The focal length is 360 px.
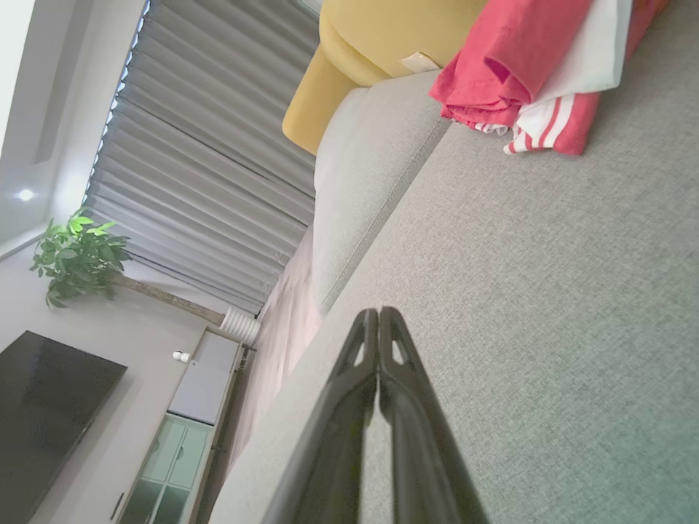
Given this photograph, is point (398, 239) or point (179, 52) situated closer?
point (398, 239)

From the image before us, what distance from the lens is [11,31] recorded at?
2.429 metres

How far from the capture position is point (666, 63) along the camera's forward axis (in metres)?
0.168

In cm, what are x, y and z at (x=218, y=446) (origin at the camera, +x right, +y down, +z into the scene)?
(-99.2, 139.2, 265.4)

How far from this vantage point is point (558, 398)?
0.462 ft

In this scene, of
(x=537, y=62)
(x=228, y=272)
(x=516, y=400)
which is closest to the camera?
(x=516, y=400)

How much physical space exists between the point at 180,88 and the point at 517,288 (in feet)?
13.244

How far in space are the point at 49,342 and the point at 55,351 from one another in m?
0.091

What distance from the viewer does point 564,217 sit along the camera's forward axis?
0.180m

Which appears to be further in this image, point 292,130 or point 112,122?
point 112,122

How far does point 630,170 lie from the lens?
0.523ft

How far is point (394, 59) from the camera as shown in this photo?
3.653 feet

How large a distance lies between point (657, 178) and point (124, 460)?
2950 mm

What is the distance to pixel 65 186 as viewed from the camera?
369.1 cm

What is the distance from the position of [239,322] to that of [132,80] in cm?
242.2

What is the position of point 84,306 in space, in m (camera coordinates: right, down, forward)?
(-2.279, 0.382, 3.169)

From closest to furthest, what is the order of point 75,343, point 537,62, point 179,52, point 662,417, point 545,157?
point 662,417
point 537,62
point 545,157
point 75,343
point 179,52

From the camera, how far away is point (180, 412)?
2386mm

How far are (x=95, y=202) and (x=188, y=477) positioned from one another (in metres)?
3.068

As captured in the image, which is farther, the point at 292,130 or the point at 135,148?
the point at 135,148

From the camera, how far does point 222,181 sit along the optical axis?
3.853 metres

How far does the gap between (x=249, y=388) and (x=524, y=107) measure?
2.944 meters

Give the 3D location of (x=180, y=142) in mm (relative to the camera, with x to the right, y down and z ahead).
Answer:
(-1632, -1158, 3679)
